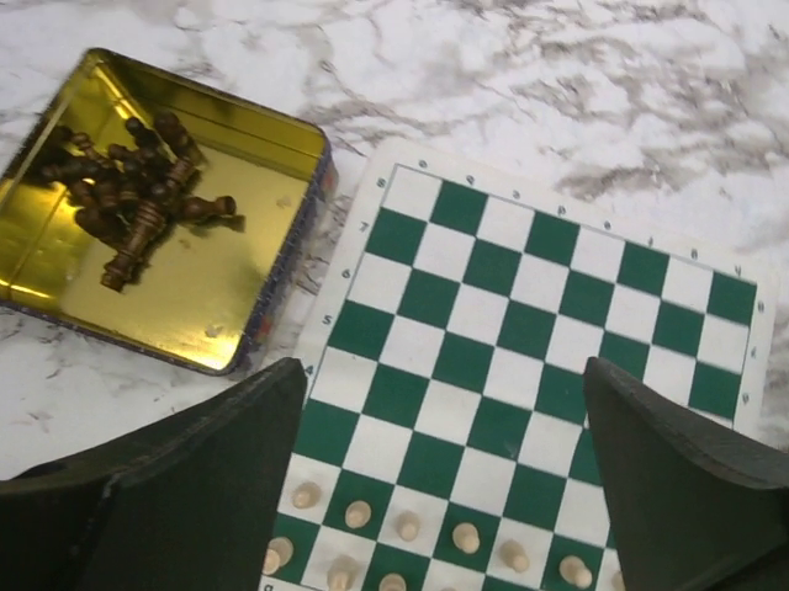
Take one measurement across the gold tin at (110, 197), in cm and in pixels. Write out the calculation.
Actual size ≈ 17.9 cm
Edge pixels: (12, 162), (293, 264)
Apparent size = √((293 - 12)² + (264 - 162)²) = 299 px
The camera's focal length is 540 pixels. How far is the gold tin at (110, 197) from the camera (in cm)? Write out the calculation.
Depth = focal length · actual size / apparent size = 540 · 17.9 / 299 = 32.3 cm
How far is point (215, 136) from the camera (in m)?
0.380
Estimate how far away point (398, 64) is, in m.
0.426
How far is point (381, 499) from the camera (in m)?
0.349
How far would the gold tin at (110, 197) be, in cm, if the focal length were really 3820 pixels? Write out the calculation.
Depth = focal length · actual size / apparent size = 3820 · 17.9 / 299 = 228.7 cm
